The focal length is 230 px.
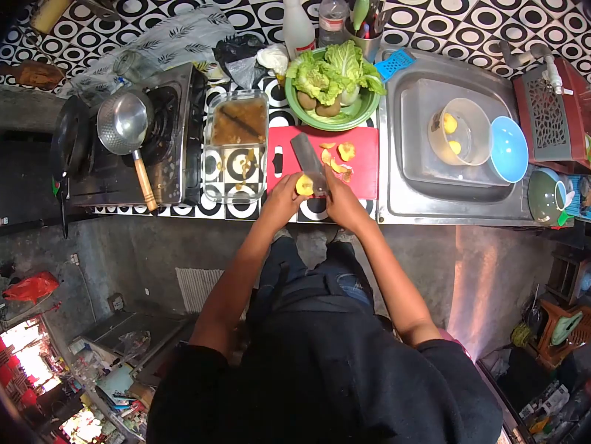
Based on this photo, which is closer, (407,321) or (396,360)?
(396,360)

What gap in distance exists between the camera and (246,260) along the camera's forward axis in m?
0.44

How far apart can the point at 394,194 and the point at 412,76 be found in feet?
1.18

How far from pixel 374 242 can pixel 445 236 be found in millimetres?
1227

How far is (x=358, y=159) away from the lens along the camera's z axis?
535mm

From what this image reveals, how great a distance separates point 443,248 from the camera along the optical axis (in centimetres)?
130.8

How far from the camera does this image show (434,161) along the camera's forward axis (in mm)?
473

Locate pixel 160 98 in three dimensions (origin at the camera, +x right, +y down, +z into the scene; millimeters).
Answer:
(-371, -326, 467)

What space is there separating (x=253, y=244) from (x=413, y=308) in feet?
1.10

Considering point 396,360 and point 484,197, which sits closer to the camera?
point 396,360

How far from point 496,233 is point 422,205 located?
141.0 centimetres

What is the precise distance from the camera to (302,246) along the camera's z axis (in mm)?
1399

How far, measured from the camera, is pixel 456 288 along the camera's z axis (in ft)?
4.41

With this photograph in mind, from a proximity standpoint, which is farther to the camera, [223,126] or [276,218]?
[223,126]

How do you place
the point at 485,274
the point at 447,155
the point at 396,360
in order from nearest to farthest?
the point at 396,360 < the point at 447,155 < the point at 485,274

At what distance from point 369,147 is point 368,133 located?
0.04m

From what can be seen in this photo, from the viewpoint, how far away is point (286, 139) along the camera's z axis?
0.55 metres

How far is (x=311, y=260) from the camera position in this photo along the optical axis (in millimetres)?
1426

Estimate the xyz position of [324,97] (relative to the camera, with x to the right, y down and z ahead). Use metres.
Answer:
(0.061, -0.273, 0.443)

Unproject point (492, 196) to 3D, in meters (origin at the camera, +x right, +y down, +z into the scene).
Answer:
(0.589, -0.072, 0.489)

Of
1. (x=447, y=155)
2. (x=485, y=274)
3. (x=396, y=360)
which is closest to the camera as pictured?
(x=396, y=360)

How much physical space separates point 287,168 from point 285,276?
0.29 m

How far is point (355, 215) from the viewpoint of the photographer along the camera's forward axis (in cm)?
43.2
